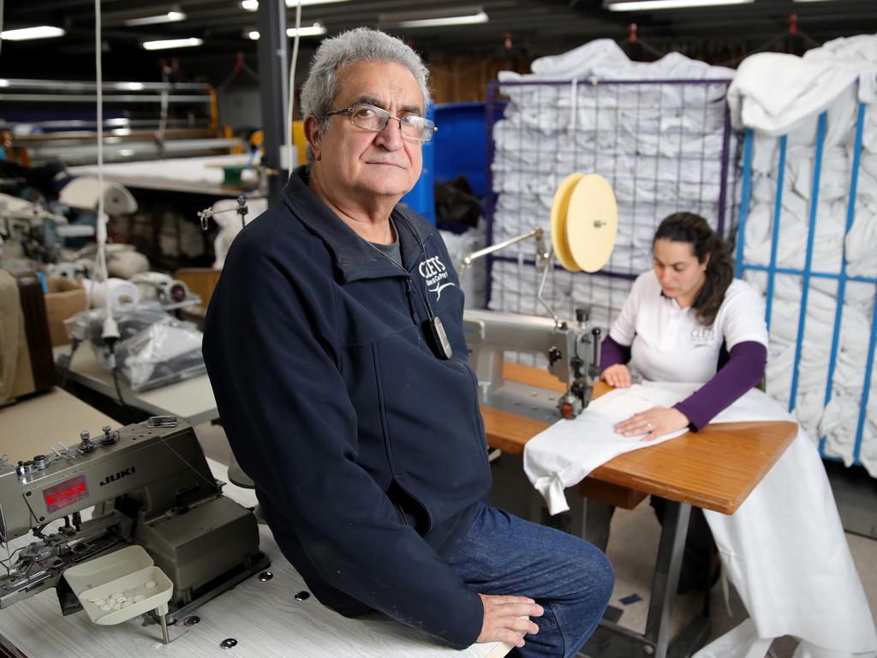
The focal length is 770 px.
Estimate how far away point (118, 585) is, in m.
1.232
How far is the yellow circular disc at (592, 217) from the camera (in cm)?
210.7
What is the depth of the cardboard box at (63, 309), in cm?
274.6
